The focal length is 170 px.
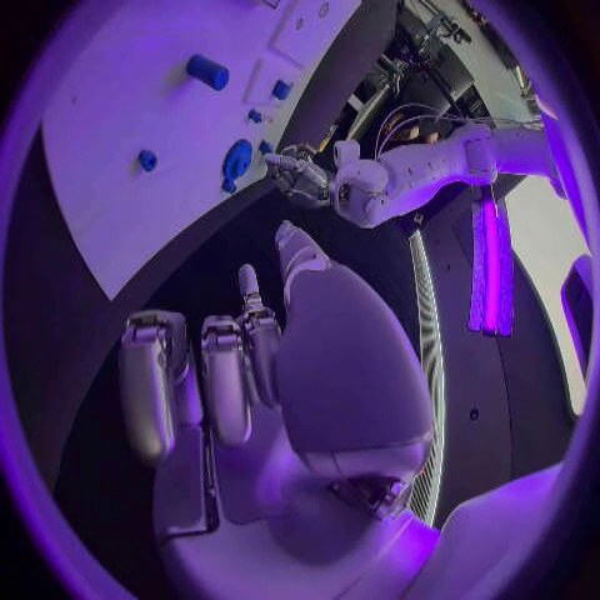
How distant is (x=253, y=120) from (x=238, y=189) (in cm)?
13.7

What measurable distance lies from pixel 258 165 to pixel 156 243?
24.6 centimetres

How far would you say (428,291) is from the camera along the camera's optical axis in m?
1.54

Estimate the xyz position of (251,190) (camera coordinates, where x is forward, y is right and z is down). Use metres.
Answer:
(0.393, -0.113, -0.226)

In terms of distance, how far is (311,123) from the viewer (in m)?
0.38

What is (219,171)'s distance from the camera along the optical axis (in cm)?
21.8

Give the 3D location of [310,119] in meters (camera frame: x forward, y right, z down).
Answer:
(0.356, 0.041, -0.392)

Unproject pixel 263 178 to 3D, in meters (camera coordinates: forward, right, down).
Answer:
(0.400, -0.086, -0.259)

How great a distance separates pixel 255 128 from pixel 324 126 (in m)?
0.43

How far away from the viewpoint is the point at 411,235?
86.56 inches

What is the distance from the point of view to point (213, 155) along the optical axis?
18.0 cm

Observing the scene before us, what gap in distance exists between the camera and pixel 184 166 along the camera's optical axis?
14.8 cm

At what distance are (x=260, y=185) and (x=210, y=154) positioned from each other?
0.27 m

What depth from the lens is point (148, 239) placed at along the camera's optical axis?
15.9cm

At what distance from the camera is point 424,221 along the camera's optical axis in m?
2.09

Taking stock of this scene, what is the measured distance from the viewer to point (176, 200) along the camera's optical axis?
17.3 cm
